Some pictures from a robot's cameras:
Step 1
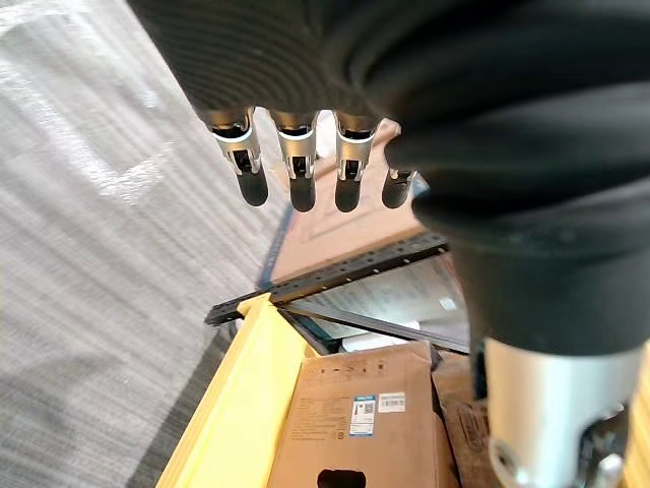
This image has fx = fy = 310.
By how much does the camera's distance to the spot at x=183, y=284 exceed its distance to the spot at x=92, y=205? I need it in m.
0.104 metres
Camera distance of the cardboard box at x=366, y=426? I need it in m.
0.479 metres
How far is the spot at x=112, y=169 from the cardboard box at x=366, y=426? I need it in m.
0.699 metres
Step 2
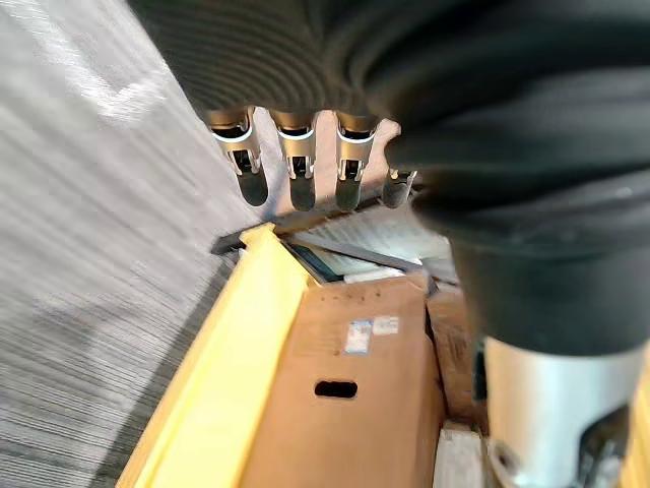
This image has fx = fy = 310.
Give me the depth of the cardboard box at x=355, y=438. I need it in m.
0.424 metres
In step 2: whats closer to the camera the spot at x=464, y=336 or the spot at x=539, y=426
the spot at x=539, y=426
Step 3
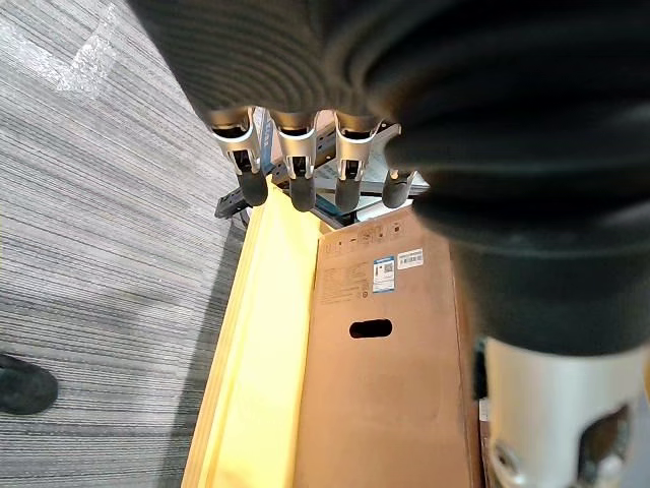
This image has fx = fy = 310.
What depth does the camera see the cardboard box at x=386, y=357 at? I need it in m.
0.461 metres
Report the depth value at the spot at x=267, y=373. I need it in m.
0.503 metres
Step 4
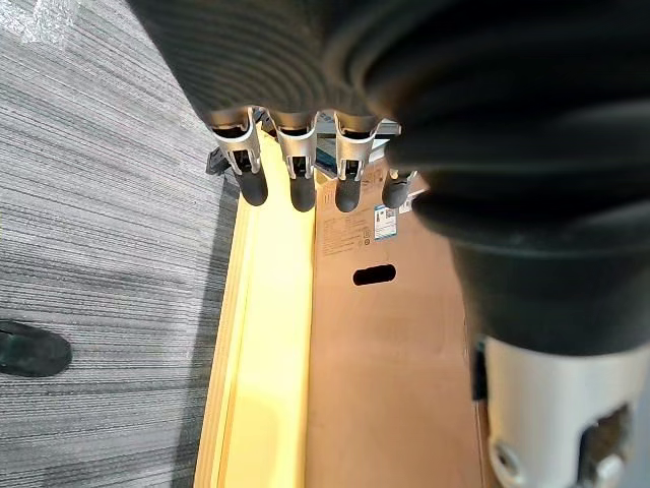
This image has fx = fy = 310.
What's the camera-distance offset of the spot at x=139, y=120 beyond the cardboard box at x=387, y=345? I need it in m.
0.132 metres
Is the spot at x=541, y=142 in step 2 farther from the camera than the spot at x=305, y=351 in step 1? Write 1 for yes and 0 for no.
0
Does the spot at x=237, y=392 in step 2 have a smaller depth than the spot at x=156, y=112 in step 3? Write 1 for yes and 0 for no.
1
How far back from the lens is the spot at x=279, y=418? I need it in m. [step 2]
0.508 metres
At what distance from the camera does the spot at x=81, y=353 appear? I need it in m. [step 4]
0.469 metres
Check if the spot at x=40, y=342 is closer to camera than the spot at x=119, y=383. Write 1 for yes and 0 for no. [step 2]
1
